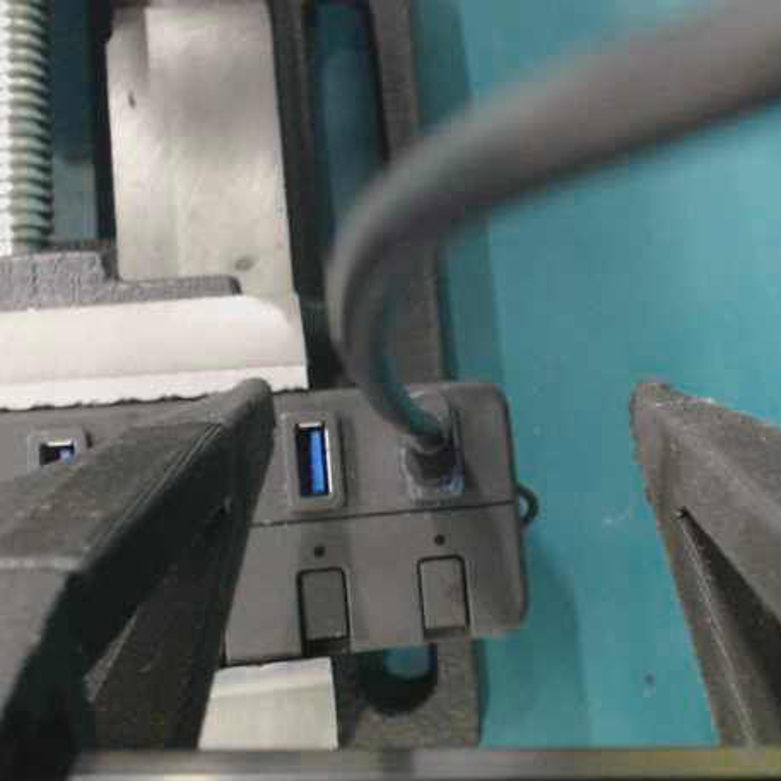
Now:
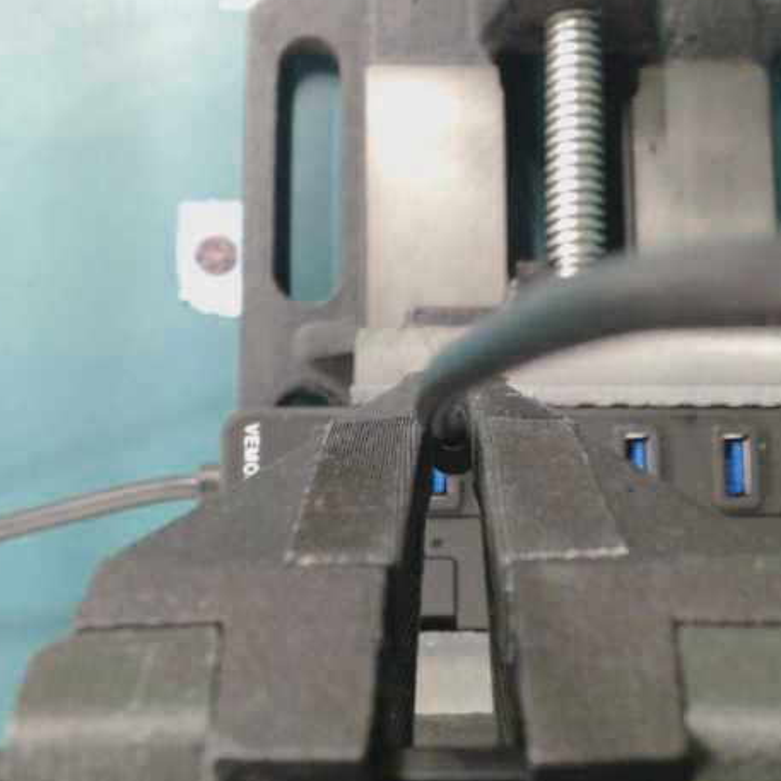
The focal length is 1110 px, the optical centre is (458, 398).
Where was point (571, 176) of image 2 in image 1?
[3, 133]
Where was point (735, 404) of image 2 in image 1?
[190, 394]
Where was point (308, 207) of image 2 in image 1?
out of view
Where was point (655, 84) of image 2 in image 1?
[135, 27]
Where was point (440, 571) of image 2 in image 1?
out of view
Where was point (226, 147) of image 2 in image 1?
out of view
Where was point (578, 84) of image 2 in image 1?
[10, 23]
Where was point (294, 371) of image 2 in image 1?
out of view
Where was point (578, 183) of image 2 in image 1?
[12, 141]
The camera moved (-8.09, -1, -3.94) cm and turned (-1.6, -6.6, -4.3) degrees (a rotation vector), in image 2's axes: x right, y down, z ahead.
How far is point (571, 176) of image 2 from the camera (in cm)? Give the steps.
In image 1: (3, 133)
Lens distortion: small
Without the rotation = (3, 133) rotated by (1.6, 6.6, 4.3) degrees = (165, 83)
Shift in x = 165 - 571 = -406 px
Pixels from centre = 165 - 458 = -293 px
Depth = (focal length · move right - pixels from centre · move ahead) / shift = (1110 · (-8.09) - (-293) · (-3.94)) / (-406) = (-8979.9 - 1154.42) / (-406) = -10134.32 / (-406) = 25.0 cm
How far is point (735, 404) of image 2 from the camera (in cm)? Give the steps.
In image 1: (190, 394)
Lens distortion: small
Without the rotation = (190, 394) rotated by (1.6, 6.6, 4.3) degrees = (324, 348)
Shift in x = 324 - 735 = -411 px
Pixels from centre = 324 - 458 = -134 px
Depth = (focal length · move right - pixels from centre · move ahead) / shift = (1110 · (-8.09) - (-134) · (-3.94)) / (-411) = (-8979.9 - 527.96) / (-411) = -9507.86 / (-411) = 23.1 cm
